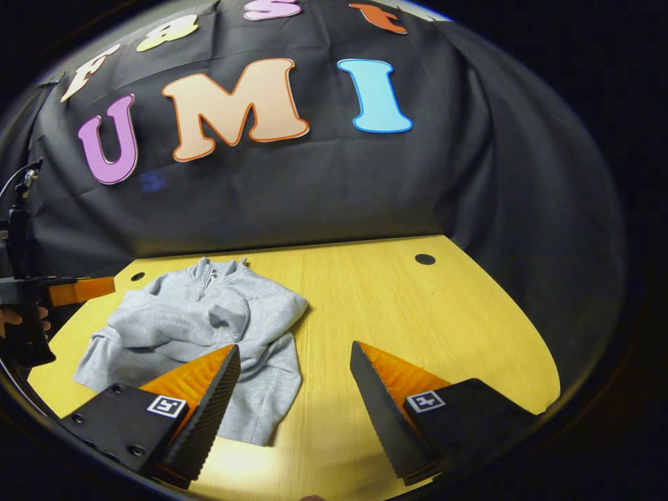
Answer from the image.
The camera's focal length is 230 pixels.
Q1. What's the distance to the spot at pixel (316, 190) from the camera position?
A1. Around 23.0in

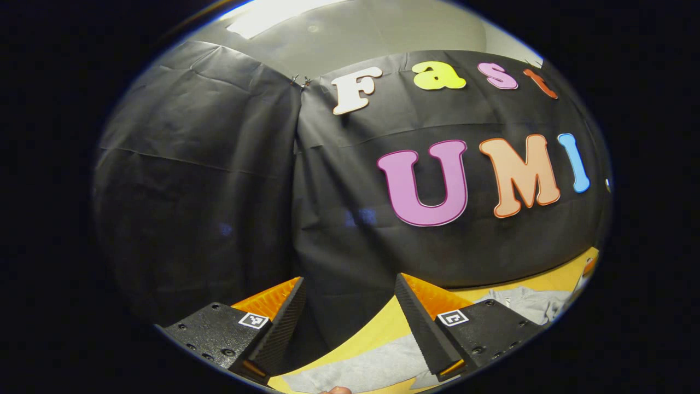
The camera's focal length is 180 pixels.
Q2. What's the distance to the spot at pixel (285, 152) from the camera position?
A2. Around 25.8in

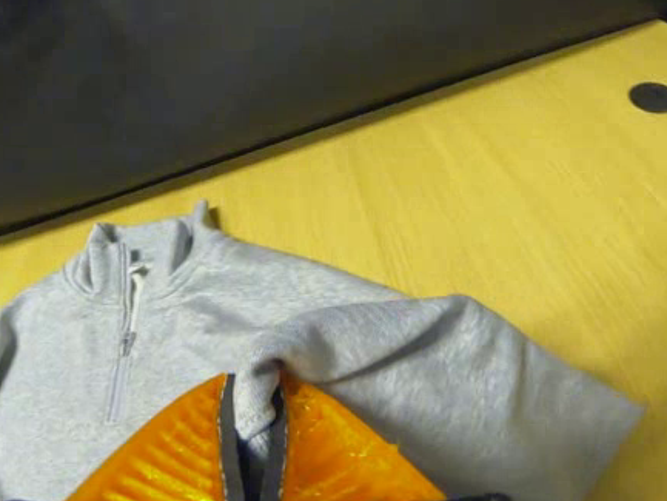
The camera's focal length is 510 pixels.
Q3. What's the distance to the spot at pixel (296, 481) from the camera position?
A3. Around 3.8in

